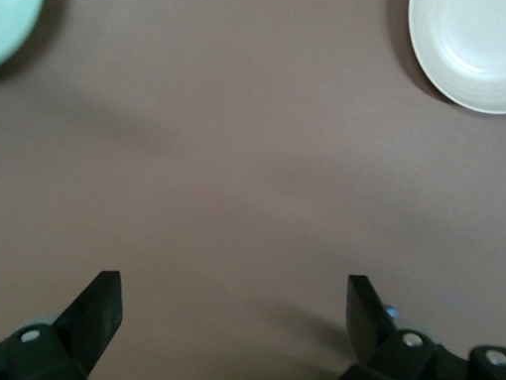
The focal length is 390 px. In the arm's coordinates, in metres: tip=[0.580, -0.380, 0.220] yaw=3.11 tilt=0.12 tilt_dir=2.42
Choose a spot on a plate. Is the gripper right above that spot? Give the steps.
Plate: at (490, 7)
Spot straight below the gripper: (228, 173)
Gap right in the image ≈ 0.259 m
Gap up in the image ≈ 0.158 m
Image right, in the arm's axes = (cos(yaw), sin(yaw)) = (cos(3.11), sin(3.11)) = (-1.000, 0.032)
Image up, in the arm's axes = (-sin(yaw), cos(yaw)) = (-0.032, -1.000)
Move = gap right × image right + gap up × image up = 0.259 × (-1.000, 0.032) + 0.158 × (-0.032, -1.000) = (-0.264, -0.150) m
Goal = tip + move = (0.580, -0.380) + (-0.264, -0.150) = (0.316, -0.530) m
Length of the move = √((-0.264)² + (-0.150)²) = 0.304 m
Lined up (within 0.02 m)? 0.304 ≥ 0.02, so no
